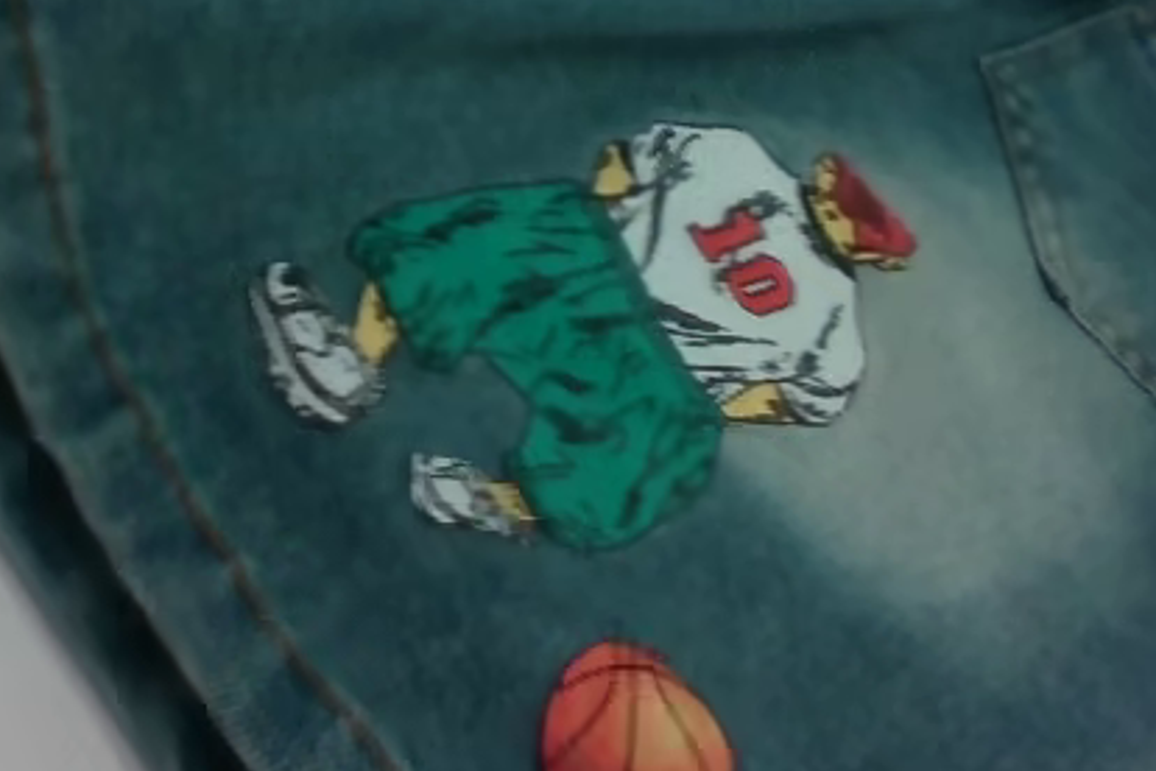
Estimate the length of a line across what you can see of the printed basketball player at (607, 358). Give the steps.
Physical size ≈ 5.8 cm
Opposite edges: (553, 186), (658, 522)
Size in pixels = √((658 - 553)² + (522 - 186)²) = 352 px
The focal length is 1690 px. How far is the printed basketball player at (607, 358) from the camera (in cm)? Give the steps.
Depth = focal length · physical size / size in pixels = 1690 · 5.8 / 352 = 27.8 cm
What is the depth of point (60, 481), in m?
0.195
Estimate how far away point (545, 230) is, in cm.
27.0
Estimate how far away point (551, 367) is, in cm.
25.3
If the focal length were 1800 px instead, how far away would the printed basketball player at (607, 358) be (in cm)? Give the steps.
Depth = focal length · physical size / size in pixels = 1800 · 5.8 / 352 = 29.7 cm
